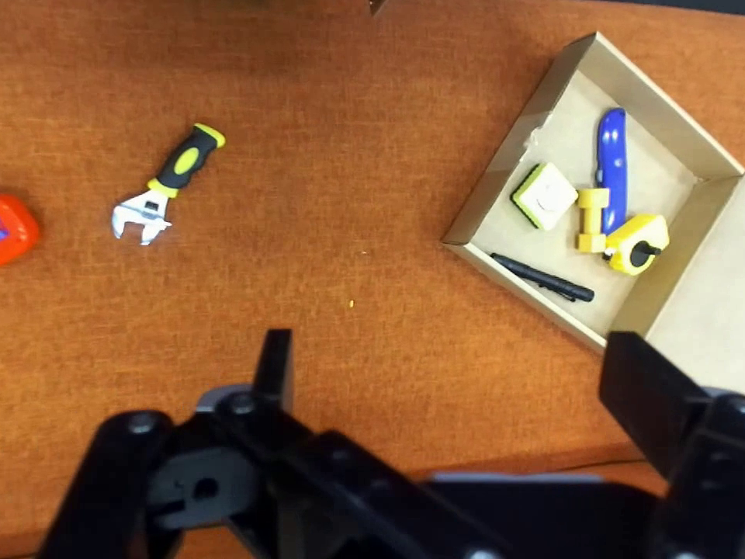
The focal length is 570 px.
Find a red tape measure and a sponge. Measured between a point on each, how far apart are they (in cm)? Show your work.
Red tape measure: at (8, 233), depth ≈ 45.7 cm
Sponge: at (548, 197), depth ≈ 59.8 cm
Offset in the image plane ≈ 48.6 cm
Depth offset = 59.8 - 45.7 = 14.1 cm
Distance = √(offset in the image plane² + depth offset²) = √(48.6² + 14.1²) = 50.6 cm
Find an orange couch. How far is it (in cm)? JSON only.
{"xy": [313, 233], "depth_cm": 56.3}
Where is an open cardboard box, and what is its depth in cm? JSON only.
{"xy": [656, 115], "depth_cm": 60.8}
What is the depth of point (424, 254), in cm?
59.8
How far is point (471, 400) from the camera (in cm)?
63.4
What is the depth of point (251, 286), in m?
0.552
